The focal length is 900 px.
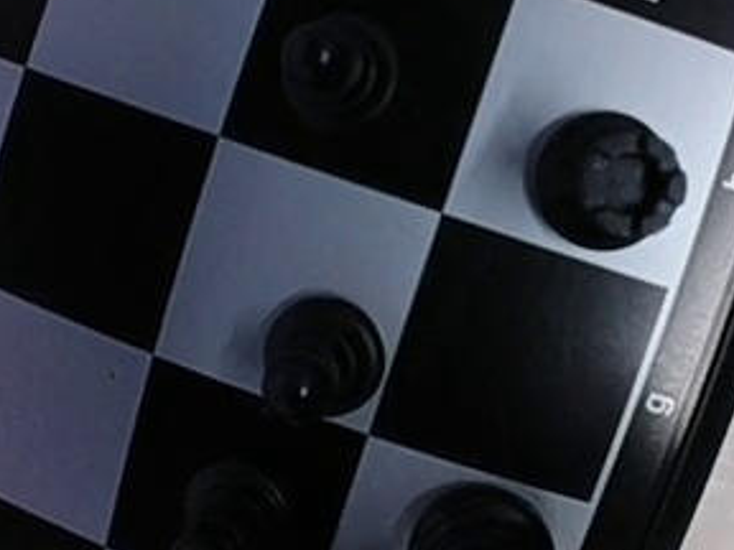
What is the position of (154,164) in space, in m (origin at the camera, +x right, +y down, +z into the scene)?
(-0.029, -0.015, 0.121)

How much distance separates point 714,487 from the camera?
133mm

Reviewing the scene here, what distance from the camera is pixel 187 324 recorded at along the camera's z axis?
0.402ft

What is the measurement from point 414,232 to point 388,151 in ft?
0.04

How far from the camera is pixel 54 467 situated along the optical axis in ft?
0.42

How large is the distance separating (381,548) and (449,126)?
0.06 meters

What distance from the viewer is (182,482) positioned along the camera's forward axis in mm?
125

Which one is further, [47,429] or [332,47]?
[47,429]

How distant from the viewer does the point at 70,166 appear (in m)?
0.12

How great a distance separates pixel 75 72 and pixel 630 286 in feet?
0.27

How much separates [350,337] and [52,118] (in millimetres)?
52

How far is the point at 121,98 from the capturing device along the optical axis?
0.12 m

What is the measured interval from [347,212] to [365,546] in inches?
1.83

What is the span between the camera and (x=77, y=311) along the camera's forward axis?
124 millimetres

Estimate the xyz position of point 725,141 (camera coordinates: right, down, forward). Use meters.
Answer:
(0.047, -0.017, 0.111)

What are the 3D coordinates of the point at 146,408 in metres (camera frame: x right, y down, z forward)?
(-0.031, 0.019, 0.125)

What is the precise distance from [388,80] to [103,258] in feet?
0.15

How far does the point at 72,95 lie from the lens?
0.12 meters

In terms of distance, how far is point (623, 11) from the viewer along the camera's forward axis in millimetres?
111
